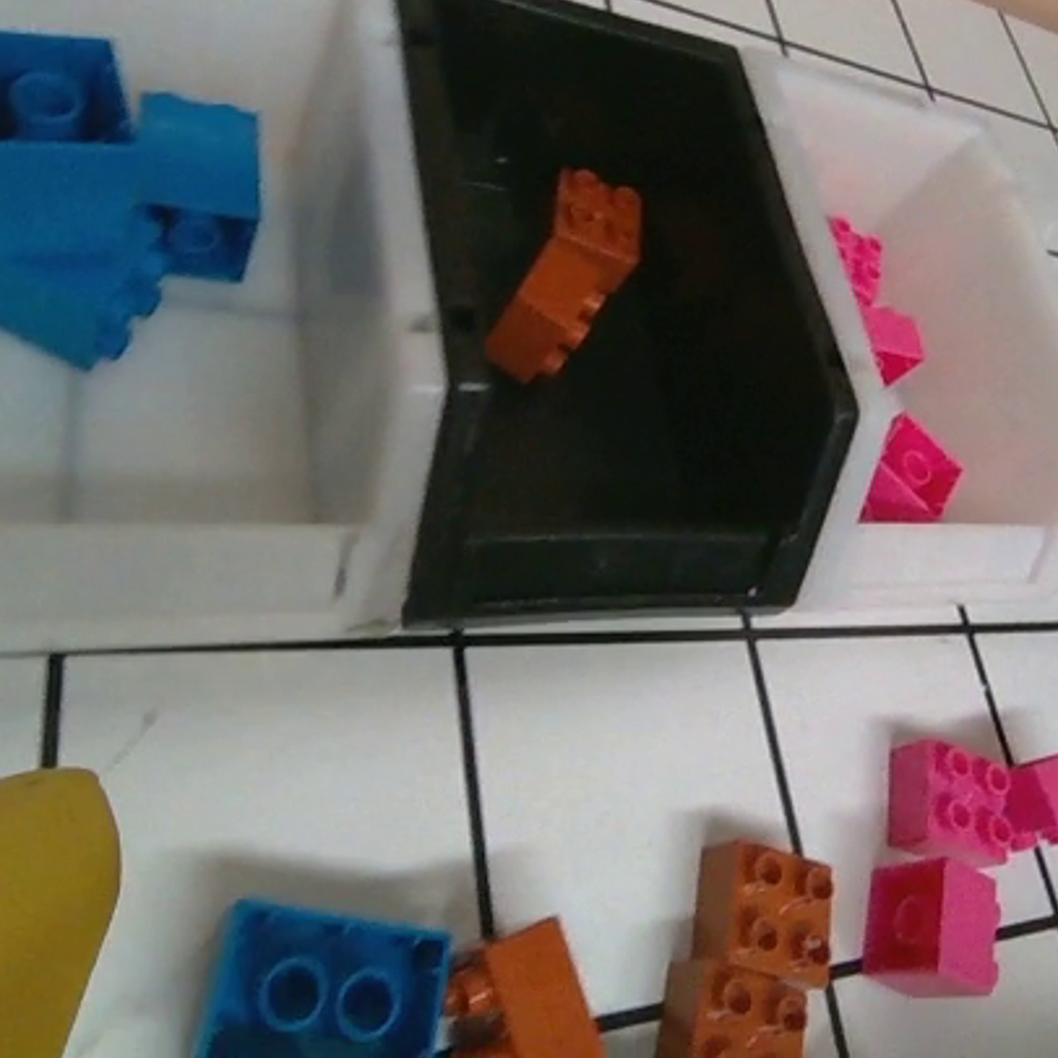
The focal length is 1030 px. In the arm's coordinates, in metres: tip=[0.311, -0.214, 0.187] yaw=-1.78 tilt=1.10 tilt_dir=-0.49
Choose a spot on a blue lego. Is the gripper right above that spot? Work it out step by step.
Blue lego: pixel (329, 988)
Where the gripper would land: (250, 970)
Error right in the picture ≈ 0.018 m
Error up in the picture ≈ -0.003 m
Picture right, in the arm's axes = (cos(yaw), sin(yaw)) = (cos(-1.78), sin(-1.78)) = (-0.208, -0.978)
Picture up, in the arm's axes = (-sin(yaw), cos(yaw)) = (0.978, -0.208)
Move = error right × picture right + error up × picture up = 0.018 × (-0.208, -0.978) + (-0.003) × (0.978, -0.208) = (-0.007, -0.017) m
New position = tip + move = (0.311, -0.214) + (-0.007, -0.017) = (0.304, -0.231) m
Length of the move = √((-0.007)² + (-0.017)²) = 0.018 m
Lined up (within 0.02 m)? 0.018 < 0.02, so yes
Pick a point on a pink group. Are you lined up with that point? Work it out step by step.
Pink group: pixel (965, 811)
Where the gripper would land: (250, 970)
Error right in the picture ≈ 0.203 m
Error up in the picture ≈ 0.052 m
Picture right, in the arm's axes = (cos(yaw), sin(yaw)) = (cos(-1.78), sin(-1.78)) = (-0.208, -0.978)
Picture up, in the arm's axes = (-sin(yaw), cos(yaw)) = (0.978, -0.208)
Move = error right × picture right + error up × picture up = 0.203 × (-0.208, -0.978) + 0.052 × (0.978, -0.208) = (0.009, -0.209) m
New position = tip + move = (0.311, -0.214) + (0.009, -0.209) = (0.320, -0.423) m
Length of the move = √(0.009² + (-0.209)²) = 0.209 m
Lined up (within 0.02 m)? 0.209 ≥ 0.02, so no
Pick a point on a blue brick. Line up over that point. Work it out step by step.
Blue brick: pixel (69, 308)
Where the gripper would land: (250, 970)
Error right in the picture ≈ -0.072 m
Error up in the picture ≈ 0.140 m
Picture right, in the arm's axes = (cos(yaw), sin(yaw)) = (cos(-1.78), sin(-1.78)) = (-0.208, -0.978)
Picture up, in the arm's axes = (-sin(yaw), cos(yaw)) = (0.978, -0.208)
Move = error right × picture right + error up × picture up = -0.072 × (-0.208, -0.978) + 0.140 × (0.978, -0.208) = (0.152, 0.041) m
New position = tip + move = (0.311, -0.214) + (0.152, 0.041) = (0.463, -0.173) m
Length of the move = √(0.152² + 0.041²) = 0.157 m
Lined up to begin with (within 0.02 m)? 0.157 ≥ 0.02, so no
